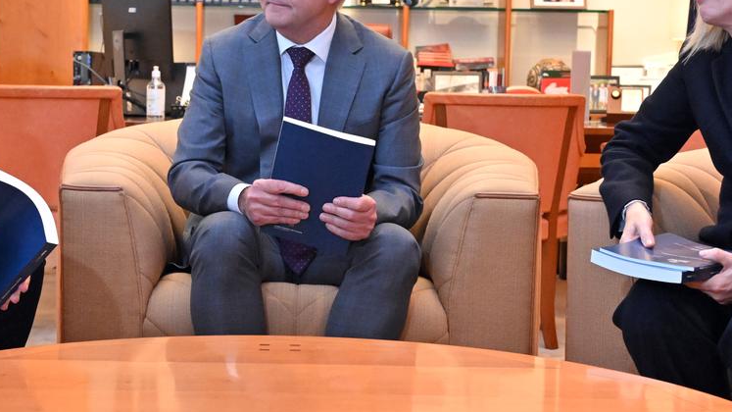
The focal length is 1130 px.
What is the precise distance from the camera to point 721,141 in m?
2.44

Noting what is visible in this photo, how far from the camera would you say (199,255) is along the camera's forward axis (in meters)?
2.42

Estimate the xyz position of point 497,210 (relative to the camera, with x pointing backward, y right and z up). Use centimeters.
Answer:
(-255, 29, -1)

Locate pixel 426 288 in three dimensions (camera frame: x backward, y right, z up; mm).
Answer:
(-2585, 136, -186)

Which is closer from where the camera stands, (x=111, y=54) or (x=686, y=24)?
(x=111, y=54)

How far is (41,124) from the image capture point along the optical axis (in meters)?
3.77

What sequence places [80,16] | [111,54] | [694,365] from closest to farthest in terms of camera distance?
[694,365], [111,54], [80,16]

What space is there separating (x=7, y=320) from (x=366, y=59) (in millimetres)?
1053

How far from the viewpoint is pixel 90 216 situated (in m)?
2.47

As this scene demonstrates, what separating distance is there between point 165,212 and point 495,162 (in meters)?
0.81

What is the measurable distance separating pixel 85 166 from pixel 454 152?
0.97 meters

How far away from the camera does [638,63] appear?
6424mm

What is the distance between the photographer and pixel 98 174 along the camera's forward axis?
252cm

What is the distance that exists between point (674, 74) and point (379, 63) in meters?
0.67

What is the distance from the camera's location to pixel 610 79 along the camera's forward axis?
17.9 feet

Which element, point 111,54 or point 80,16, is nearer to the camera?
point 111,54

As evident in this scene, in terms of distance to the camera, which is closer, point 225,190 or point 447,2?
point 225,190

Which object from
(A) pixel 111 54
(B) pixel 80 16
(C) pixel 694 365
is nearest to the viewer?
(C) pixel 694 365

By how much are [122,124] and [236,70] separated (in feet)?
4.18

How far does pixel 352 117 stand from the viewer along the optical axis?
2.67 metres

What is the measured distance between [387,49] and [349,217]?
554mm

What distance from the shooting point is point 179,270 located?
8.86 feet

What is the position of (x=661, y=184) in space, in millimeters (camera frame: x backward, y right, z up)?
(-2595, 662, 48)
